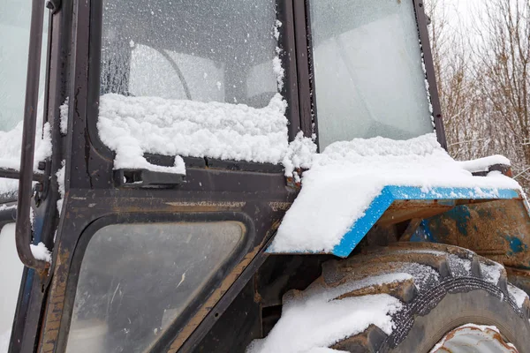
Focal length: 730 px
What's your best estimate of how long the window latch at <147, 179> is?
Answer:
roughly 20 cm
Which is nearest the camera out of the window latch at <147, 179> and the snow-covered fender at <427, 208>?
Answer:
the window latch
